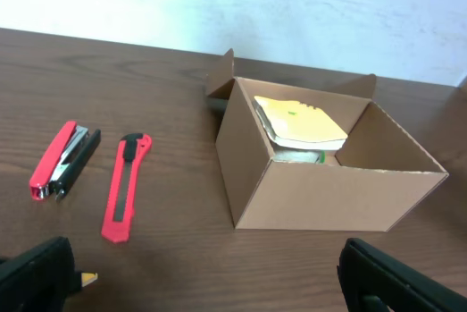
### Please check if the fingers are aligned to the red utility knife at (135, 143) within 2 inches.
no

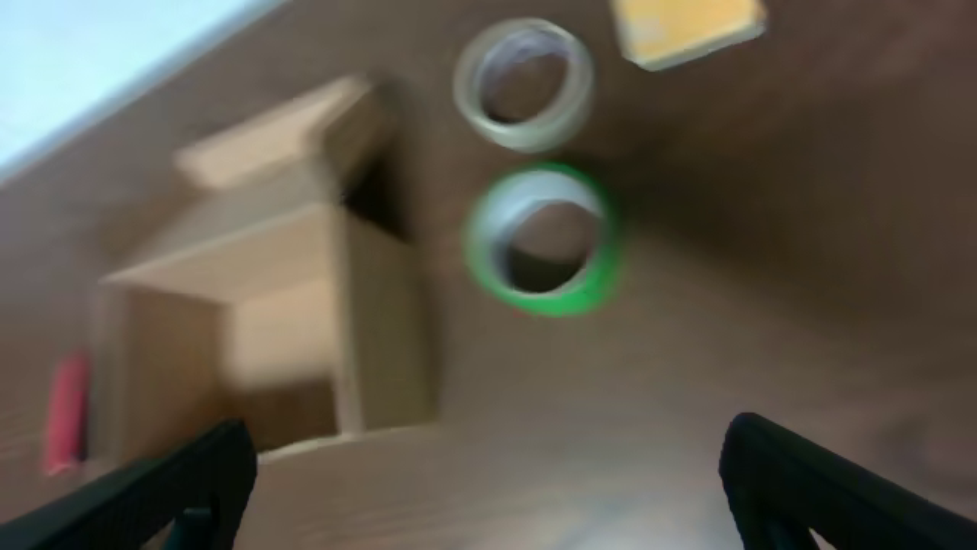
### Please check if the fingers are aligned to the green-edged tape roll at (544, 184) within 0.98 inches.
no

